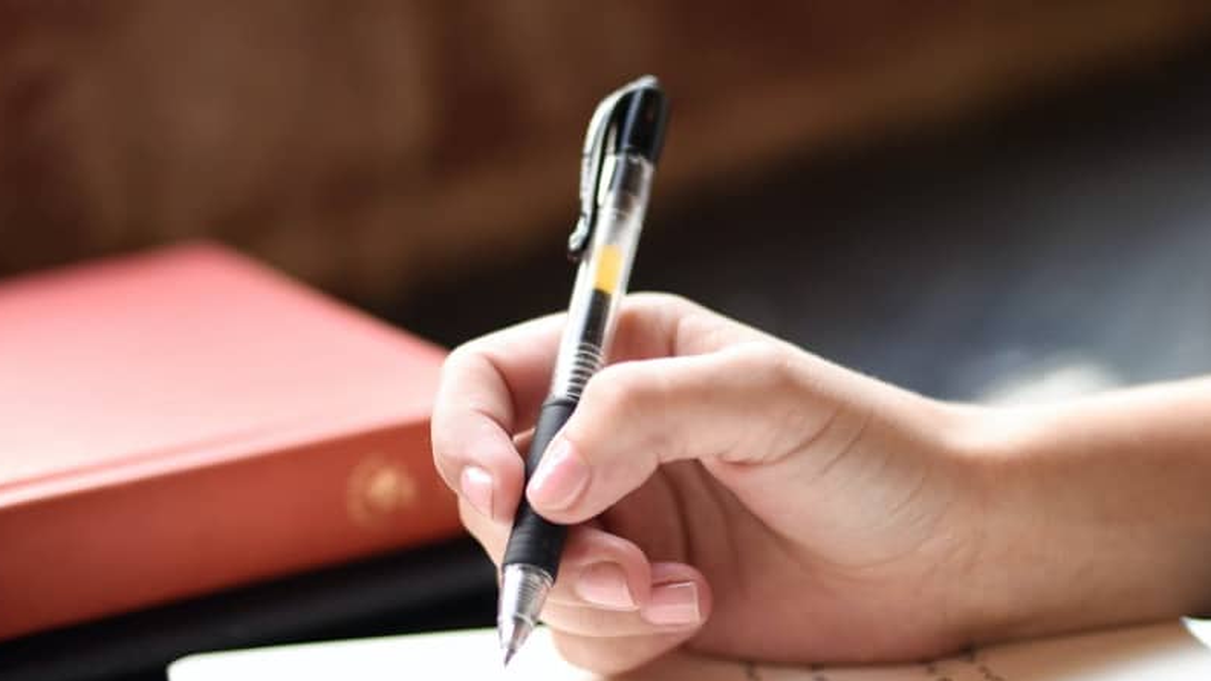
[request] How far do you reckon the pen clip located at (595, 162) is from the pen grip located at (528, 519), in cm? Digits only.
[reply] 10.1
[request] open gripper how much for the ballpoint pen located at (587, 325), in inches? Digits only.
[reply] 0.4
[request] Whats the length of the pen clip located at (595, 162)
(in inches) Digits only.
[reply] 1.7
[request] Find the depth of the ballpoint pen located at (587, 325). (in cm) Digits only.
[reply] 64.8
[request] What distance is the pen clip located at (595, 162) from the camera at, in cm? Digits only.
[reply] 66.9
